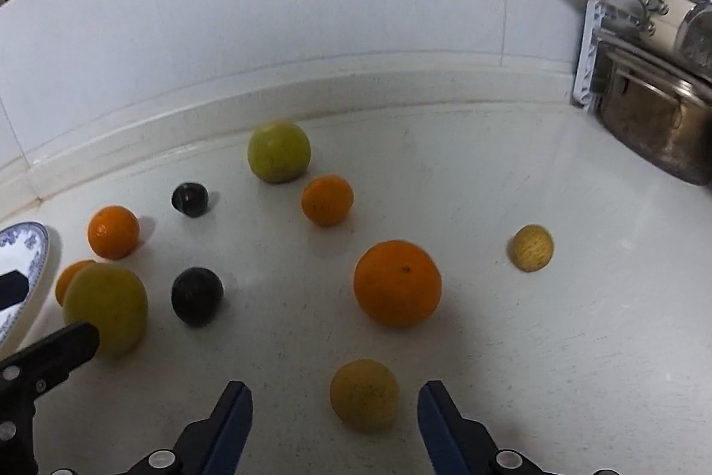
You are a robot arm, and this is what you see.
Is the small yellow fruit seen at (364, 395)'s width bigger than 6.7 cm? nope
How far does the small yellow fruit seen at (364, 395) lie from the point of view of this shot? around 13.2 cm
